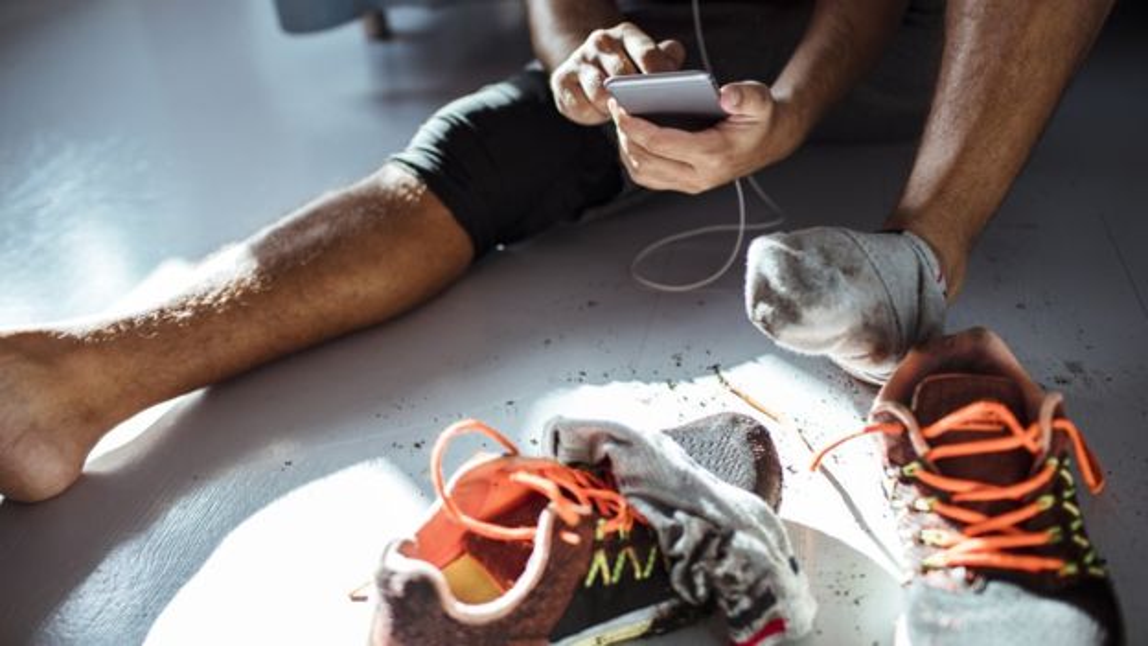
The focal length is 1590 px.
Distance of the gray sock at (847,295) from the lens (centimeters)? The camera is 123.6 cm from the gray sock at (847,295).
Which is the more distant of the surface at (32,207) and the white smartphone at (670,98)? It's the surface at (32,207).
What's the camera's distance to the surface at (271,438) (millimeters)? The depth is 1432 mm.
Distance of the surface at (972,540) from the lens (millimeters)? Looks like 1132 mm.
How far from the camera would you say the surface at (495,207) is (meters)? Looks like 1.583 m.
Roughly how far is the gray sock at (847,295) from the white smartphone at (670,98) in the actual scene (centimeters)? My estimate is 23.1 cm.
